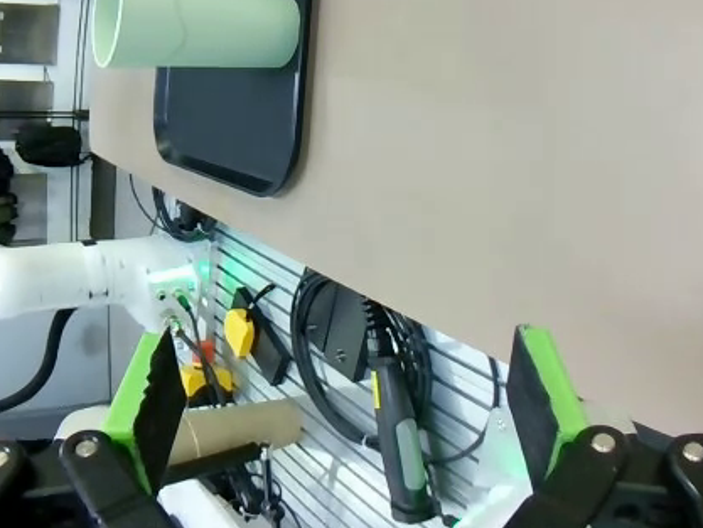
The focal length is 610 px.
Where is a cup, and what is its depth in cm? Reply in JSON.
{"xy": [160, 16], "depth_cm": 42.1}
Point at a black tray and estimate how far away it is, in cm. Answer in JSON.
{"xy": [228, 122], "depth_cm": 61.4}
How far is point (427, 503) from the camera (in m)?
0.548
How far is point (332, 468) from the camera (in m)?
0.733
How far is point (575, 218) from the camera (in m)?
0.302
